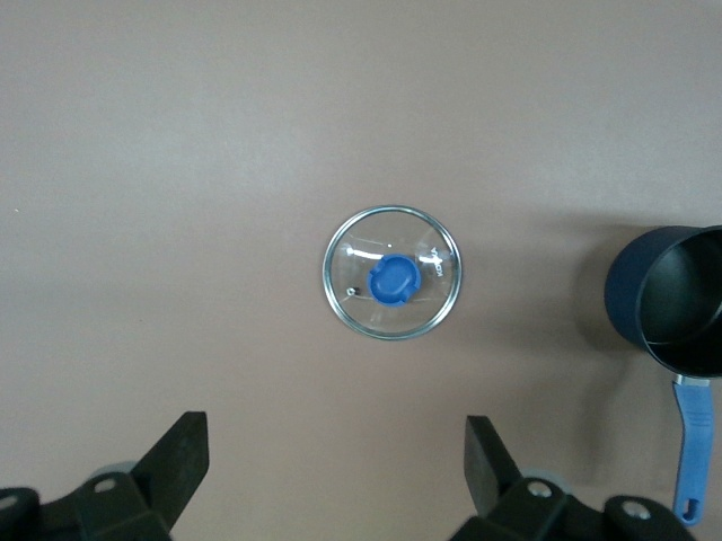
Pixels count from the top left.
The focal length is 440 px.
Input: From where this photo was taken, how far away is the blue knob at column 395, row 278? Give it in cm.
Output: 50.0
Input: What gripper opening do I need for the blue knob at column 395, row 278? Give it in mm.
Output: 63
